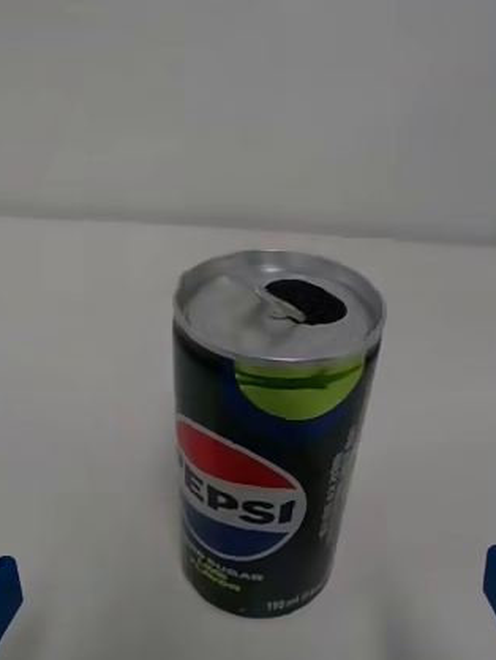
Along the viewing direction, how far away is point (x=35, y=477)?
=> 23.3 cm.
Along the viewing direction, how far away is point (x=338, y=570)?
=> 20.2 cm.
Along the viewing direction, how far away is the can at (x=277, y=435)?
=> 14.3 cm.
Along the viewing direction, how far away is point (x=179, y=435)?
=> 16.6 cm.
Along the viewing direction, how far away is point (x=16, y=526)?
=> 21.3 cm.
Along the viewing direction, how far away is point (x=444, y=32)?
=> 36.8 cm.
